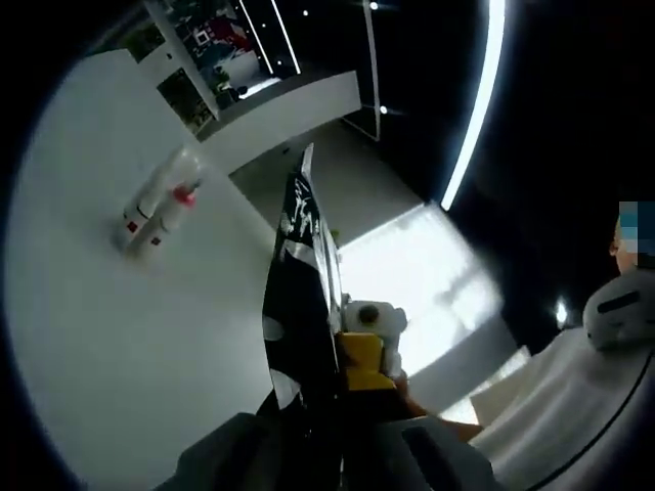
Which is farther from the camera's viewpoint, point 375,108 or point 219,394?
point 375,108

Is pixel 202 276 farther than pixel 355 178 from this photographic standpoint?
No

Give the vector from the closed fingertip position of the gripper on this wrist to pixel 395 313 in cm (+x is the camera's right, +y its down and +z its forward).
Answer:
(7.1, 0.5, 12.3)

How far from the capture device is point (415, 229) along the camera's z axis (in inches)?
103.87

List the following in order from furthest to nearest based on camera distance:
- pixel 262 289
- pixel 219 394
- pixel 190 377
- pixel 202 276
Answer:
pixel 262 289
pixel 202 276
pixel 219 394
pixel 190 377

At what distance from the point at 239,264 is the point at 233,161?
2397 mm

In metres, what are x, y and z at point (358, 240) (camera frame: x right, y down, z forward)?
(0.258, -0.324, 2.653)

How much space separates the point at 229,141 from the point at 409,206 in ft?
8.157

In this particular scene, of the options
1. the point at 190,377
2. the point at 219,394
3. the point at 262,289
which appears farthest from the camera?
the point at 262,289

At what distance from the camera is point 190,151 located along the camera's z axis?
0.700ft

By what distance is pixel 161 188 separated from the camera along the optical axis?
0.687 feet

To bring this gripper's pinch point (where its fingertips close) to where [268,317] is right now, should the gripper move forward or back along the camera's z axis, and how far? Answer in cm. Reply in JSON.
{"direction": "back", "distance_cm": 4.6}

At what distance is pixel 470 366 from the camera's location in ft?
6.630

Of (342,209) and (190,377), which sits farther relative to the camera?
(342,209)

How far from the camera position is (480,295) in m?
2.292

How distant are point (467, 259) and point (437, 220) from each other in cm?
65.4

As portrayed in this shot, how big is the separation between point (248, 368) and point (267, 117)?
8.878ft

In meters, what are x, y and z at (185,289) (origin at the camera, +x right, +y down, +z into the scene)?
(-0.292, 0.044, 0.340)

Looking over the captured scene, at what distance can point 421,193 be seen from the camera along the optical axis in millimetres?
2776

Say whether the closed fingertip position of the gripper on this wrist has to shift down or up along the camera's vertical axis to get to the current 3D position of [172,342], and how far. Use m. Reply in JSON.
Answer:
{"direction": "down", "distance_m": 0.063}

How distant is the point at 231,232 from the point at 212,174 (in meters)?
0.343

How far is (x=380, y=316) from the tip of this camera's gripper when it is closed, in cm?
12.2

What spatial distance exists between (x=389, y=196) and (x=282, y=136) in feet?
5.458

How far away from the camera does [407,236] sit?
2.617 m

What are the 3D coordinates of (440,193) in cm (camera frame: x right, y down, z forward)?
(141.8, -101.2, 262.8)

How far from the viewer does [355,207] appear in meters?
2.789

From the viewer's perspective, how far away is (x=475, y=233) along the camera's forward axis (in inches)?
99.55
